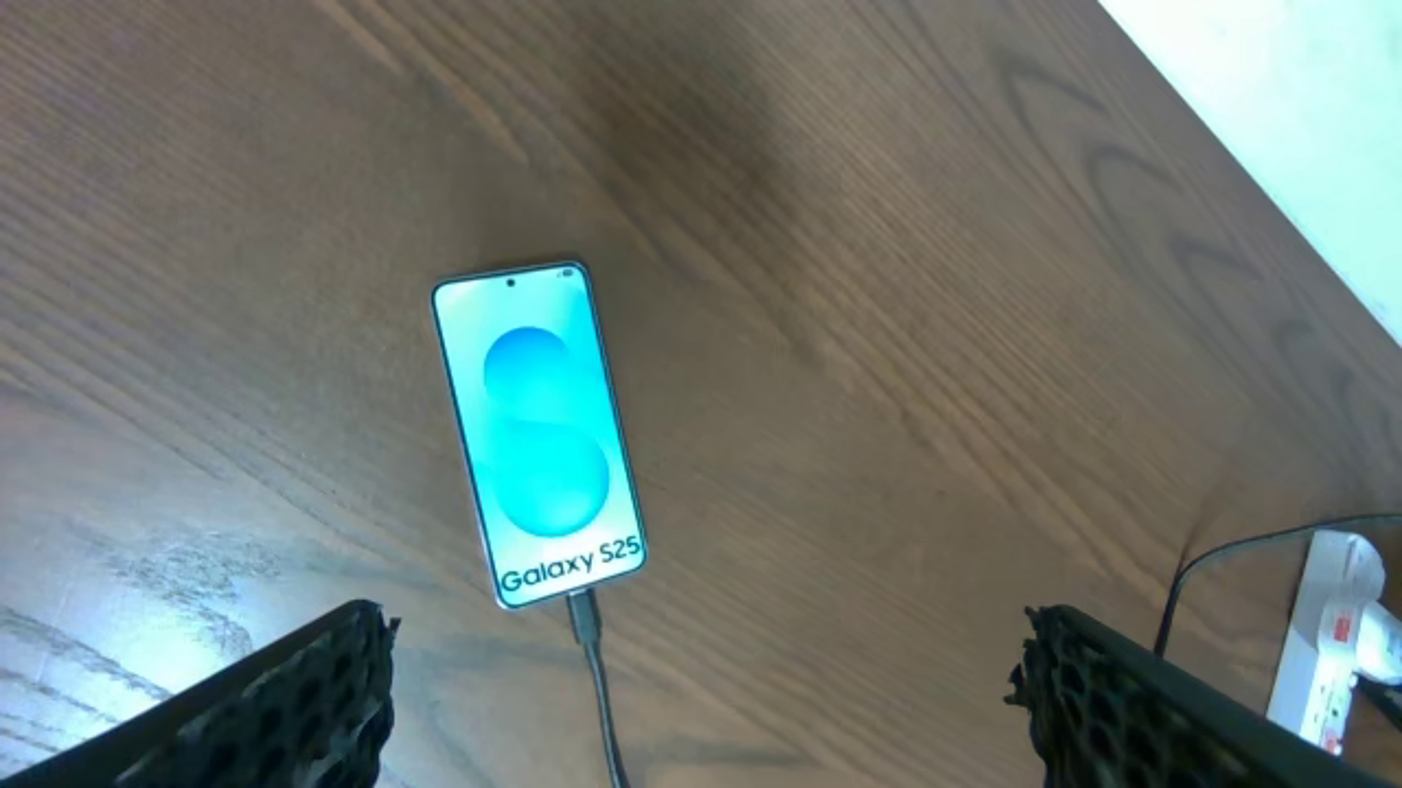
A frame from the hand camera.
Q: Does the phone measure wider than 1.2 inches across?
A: Yes.
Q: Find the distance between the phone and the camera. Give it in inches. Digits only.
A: 12.2
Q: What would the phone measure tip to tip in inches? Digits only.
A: 5.7
